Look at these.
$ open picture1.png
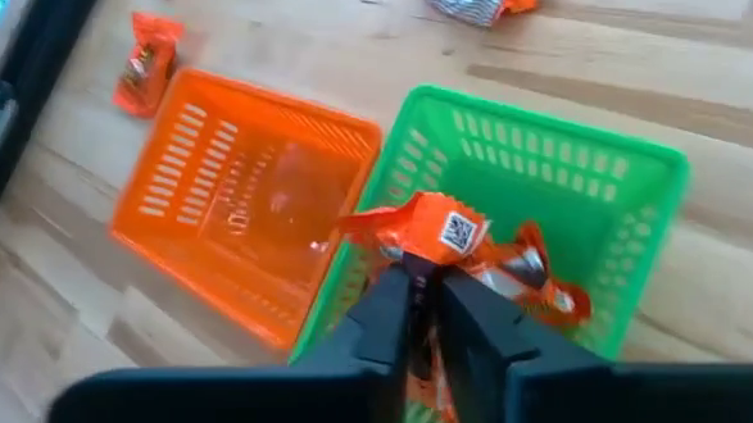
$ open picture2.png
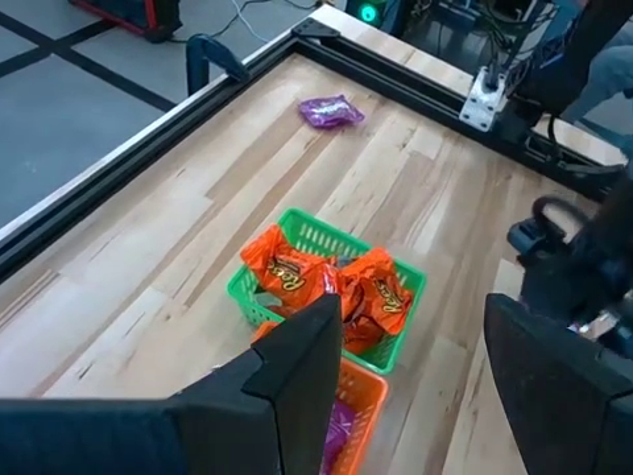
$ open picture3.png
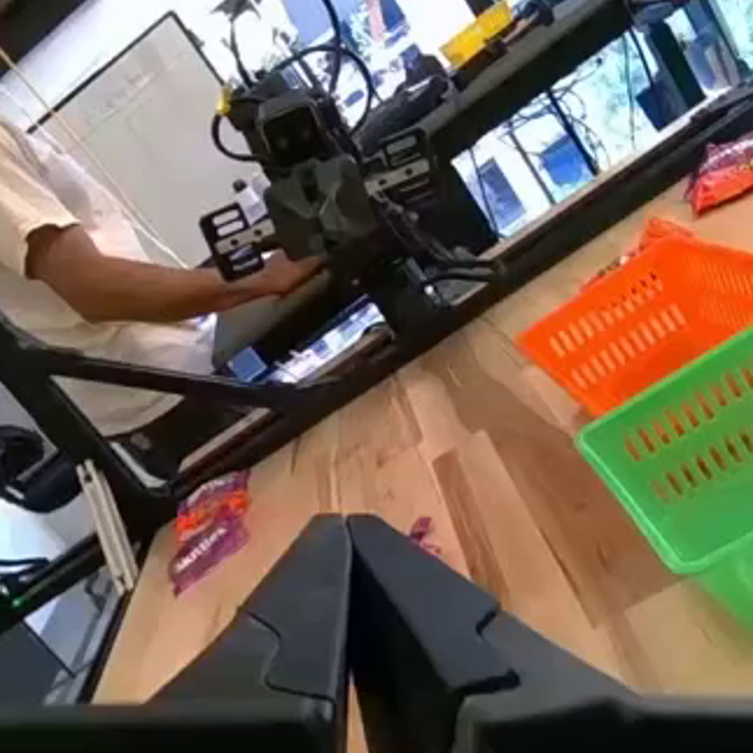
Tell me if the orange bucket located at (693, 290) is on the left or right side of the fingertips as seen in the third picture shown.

Right

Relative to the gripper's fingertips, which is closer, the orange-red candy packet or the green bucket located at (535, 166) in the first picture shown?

The green bucket

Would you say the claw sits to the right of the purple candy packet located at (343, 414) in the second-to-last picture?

Yep

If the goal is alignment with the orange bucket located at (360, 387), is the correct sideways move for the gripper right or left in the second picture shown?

Left

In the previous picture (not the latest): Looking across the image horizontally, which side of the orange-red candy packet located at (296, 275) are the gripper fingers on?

Right

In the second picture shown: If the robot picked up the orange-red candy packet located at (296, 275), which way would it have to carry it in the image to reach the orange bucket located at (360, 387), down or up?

Down

